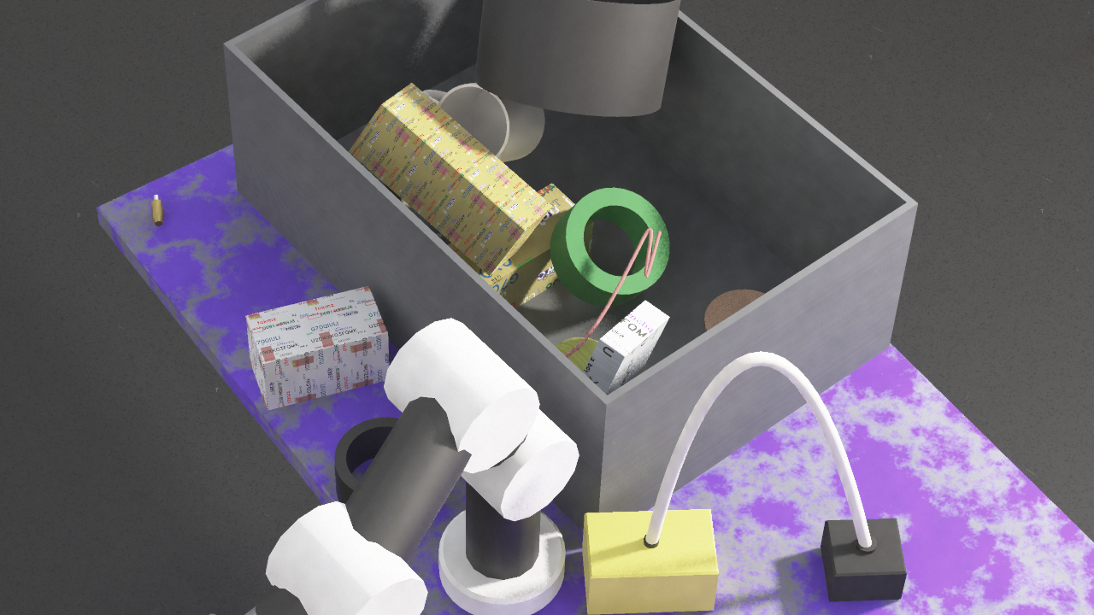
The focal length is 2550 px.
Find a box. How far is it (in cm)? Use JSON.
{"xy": [449, 178], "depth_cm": 255.0}
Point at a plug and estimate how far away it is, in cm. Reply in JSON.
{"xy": [157, 211], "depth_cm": 273.0}
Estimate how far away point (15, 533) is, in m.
3.288
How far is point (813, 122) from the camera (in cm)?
255.0
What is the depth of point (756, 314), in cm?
239.9
